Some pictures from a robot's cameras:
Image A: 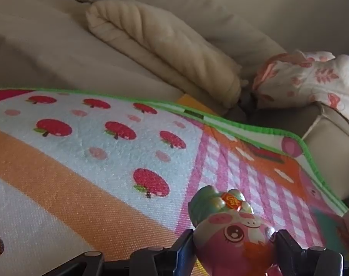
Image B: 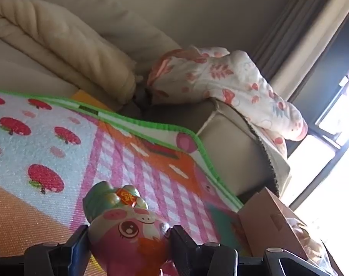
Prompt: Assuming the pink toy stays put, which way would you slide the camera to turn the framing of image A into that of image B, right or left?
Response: Right.

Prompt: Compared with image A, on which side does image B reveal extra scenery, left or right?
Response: Right.

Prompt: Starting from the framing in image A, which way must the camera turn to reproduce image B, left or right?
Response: Right.

